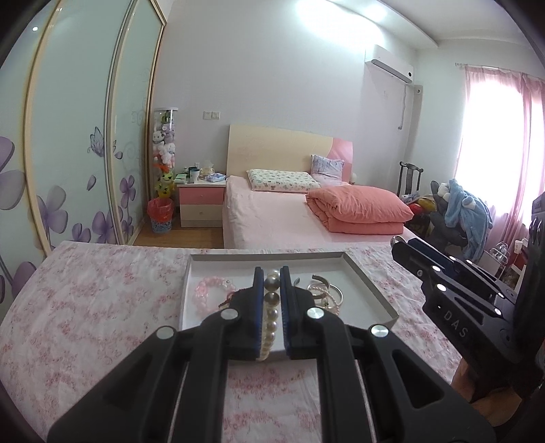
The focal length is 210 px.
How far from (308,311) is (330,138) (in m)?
2.487

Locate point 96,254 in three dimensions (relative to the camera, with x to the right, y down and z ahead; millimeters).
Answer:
(-398, 72, 347)

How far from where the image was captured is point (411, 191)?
240.1 cm

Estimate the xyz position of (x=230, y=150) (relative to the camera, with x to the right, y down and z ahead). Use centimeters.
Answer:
(-42.6, -74.5, 203.8)

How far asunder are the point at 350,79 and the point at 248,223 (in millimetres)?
2221

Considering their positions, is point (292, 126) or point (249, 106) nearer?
point (249, 106)

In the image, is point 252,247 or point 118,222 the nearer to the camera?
point 252,247

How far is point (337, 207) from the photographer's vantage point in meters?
1.242

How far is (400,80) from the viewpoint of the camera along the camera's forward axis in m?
2.118

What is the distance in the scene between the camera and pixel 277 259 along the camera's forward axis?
1.352 ft

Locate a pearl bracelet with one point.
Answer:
(271, 313)

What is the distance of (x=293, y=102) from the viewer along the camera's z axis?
2.031m

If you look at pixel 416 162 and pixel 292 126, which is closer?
pixel 292 126

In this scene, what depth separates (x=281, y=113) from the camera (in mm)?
2057

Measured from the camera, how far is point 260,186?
1.825 m

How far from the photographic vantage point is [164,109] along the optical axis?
5.331 ft

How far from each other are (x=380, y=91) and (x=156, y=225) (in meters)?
3.157

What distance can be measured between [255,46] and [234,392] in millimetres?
2546
